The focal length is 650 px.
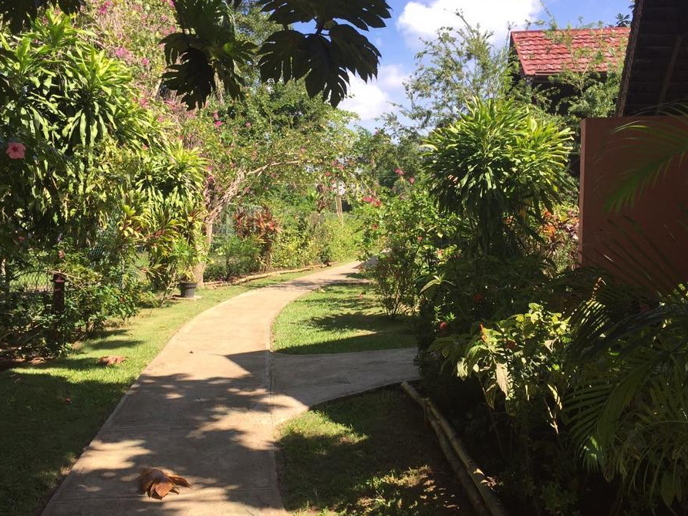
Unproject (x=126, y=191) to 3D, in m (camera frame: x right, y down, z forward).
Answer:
(-2.96, -0.90, 8.84)

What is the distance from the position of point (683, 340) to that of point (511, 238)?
206 inches

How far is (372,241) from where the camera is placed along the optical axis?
12763mm

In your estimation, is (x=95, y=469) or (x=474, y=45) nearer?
(x=95, y=469)

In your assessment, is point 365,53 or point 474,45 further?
point 474,45

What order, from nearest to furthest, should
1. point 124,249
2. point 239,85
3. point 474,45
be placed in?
point 239,85 < point 124,249 < point 474,45

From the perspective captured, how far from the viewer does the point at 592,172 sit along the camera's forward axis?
5.99 m

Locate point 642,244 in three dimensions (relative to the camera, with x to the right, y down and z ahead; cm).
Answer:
(268, -12, 578)

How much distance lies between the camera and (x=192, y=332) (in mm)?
10627

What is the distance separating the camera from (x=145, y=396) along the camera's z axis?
22.7ft

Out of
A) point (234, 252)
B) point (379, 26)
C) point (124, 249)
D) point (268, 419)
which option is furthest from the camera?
point (234, 252)

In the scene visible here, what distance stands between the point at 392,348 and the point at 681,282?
688 centimetres

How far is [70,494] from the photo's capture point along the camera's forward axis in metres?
4.51

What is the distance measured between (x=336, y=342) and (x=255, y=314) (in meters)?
3.22

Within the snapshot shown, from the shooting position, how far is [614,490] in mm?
4124

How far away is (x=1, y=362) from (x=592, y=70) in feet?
44.5

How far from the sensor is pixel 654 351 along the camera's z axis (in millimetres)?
2613

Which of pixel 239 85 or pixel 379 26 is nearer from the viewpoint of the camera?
pixel 379 26

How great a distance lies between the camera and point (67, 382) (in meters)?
7.28

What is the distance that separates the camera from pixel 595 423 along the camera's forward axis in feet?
9.49

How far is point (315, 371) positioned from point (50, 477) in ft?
12.3

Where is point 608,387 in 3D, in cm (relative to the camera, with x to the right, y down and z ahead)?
(117, 57, 285)

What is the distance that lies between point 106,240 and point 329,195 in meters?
12.5
